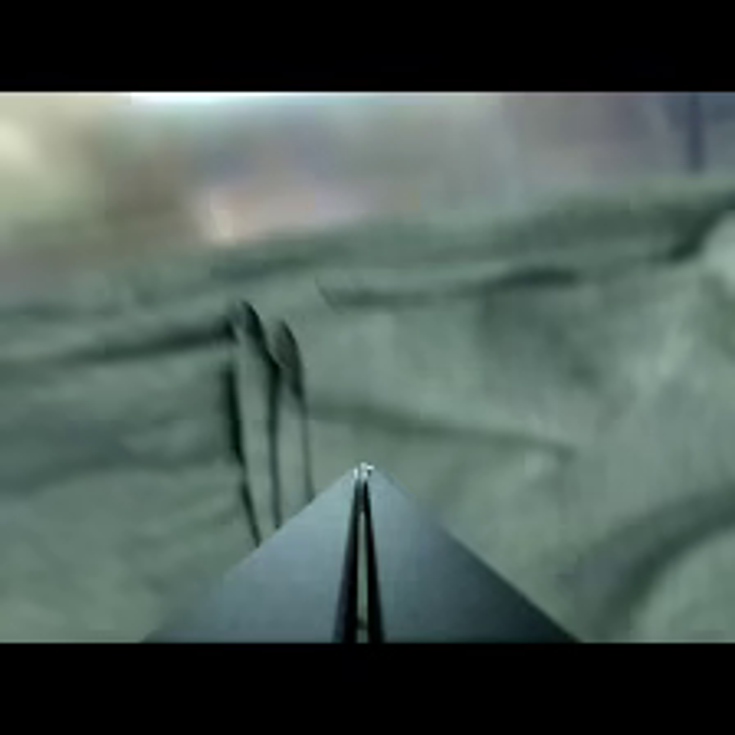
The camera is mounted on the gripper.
The distance from the camera to the point at x=441, y=401 is 14.9 inches.
Measured from the camera, the point at x=424, y=451 is 14.9 inches away.
From the point at x=119, y=326 to the point at x=441, y=401 it is 6.0 inches.
Along the camera's viewing axis, the point at x=329, y=326 is 14.2 inches out.
